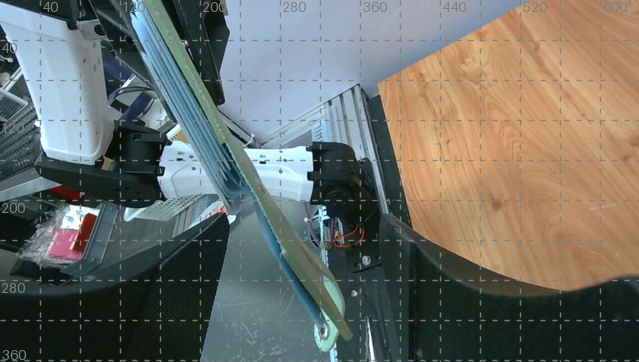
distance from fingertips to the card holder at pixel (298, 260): 40 millimeters.
